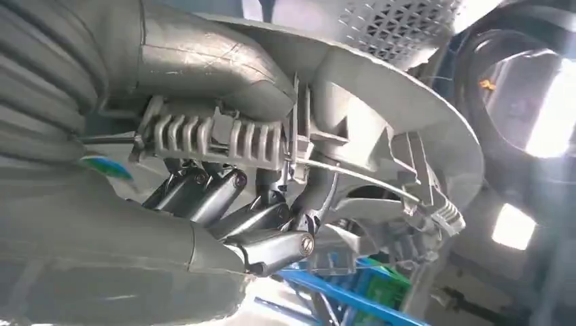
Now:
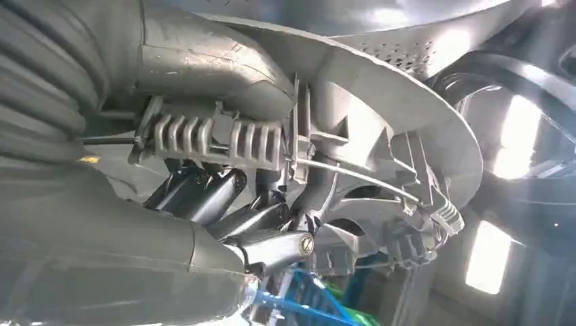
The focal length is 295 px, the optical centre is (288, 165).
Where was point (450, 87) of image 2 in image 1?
[483, 49]
